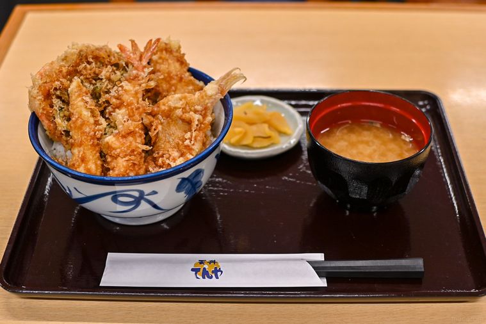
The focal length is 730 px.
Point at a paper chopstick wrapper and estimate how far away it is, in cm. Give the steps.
Position in the image: (211, 270)
Edges: (105, 270), (324, 280)
Size in the image = sqrt((324 - 105)^2 + (280 - 270)^2) = 219 px
Real size: about 16.6 cm
Distance from the camera = focal length * real size / size in the image = 730 * 16.6 / 219 = 55.3 cm
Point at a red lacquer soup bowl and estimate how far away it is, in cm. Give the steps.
Position in the image: (360, 173)
Edges: (346, 207), (387, 93)
Size in the image = sqrt((387 - 346)^2 + (207 - 93)^2) = 121 px
Real size: about 9.8 cm
Distance from the camera = focal length * real size / size in the image = 730 * 9.8 / 121 = 59.1 cm
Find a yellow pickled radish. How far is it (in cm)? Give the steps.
Position in the image: (256, 126)
Edges: (230, 127), (288, 125)
Size in the image = sqrt((288 - 230)^2 + (127 - 125)^2) = 58 px
Real size: about 5.5 cm
Distance from the camera = focal length * real size / size in the image = 730 * 5.5 / 58 = 69.2 cm
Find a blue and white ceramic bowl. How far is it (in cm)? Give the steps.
Position in the image: (138, 187)
Edges: (63, 187), (215, 164)
Size in the image = sqrt((215 - 63)^2 + (187 - 164)^2) = 154 px
Real size: about 11.6 cm
Distance from the camera = focal length * real size / size in the image = 730 * 11.6 / 154 = 55.0 cm
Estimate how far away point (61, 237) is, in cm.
59.5
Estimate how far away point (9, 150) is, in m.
0.695
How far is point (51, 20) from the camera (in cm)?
91.6
